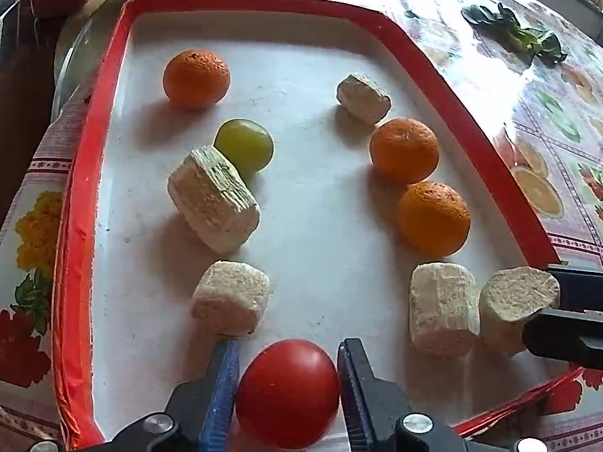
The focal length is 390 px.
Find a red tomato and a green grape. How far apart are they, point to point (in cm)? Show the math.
Red tomato: pixel (290, 392), depth ≈ 10.2 cm
Green grape: pixel (244, 142), depth ≈ 16.8 cm
Difference across the image ≈ 8.9 cm
Depth difference = 16.8 − 10.2 = 6.6 cm
Straight-line distance = √(difference across the image² + depth difference²) = √(8.9² + 6.6²) = 11.1 cm
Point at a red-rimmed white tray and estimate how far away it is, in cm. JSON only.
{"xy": [332, 253], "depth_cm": 16.7}
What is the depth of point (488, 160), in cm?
19.7
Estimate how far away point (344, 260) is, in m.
0.166
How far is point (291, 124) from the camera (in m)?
0.211
